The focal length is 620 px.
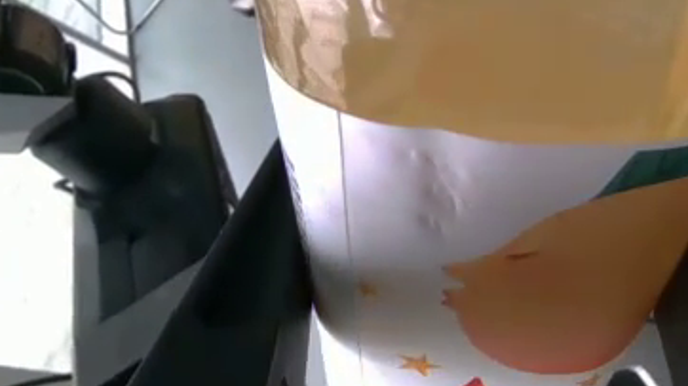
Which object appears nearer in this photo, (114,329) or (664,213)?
(664,213)

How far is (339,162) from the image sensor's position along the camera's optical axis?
2.84 inches

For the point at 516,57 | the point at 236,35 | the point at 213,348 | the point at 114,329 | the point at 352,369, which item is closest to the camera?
the point at 516,57

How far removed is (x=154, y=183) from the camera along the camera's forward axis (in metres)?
0.529

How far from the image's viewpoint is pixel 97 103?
50.4 cm

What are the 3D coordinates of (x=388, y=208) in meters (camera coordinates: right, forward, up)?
(0.005, 0.073, -0.002)

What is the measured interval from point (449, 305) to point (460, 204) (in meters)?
0.020

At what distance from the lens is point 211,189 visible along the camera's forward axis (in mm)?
514

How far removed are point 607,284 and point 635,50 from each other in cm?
3.4

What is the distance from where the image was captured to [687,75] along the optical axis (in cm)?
5.8

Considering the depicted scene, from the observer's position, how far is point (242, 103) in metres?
2.283

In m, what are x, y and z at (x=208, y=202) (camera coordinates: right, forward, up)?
(-0.104, 0.506, -0.007)

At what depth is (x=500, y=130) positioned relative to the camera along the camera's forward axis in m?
0.061

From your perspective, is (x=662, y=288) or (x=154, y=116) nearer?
(x=662, y=288)

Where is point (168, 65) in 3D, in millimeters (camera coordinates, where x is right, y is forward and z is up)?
(-762, 2834, 565)

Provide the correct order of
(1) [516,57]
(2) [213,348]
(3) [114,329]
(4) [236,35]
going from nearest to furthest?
1. (1) [516,57]
2. (2) [213,348]
3. (3) [114,329]
4. (4) [236,35]

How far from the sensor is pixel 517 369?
0.093 metres

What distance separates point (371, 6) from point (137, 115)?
510mm

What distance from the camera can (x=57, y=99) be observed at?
0.480 m

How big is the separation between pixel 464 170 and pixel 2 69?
46.7 cm

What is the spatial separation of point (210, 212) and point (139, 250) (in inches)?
2.48

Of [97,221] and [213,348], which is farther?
[97,221]
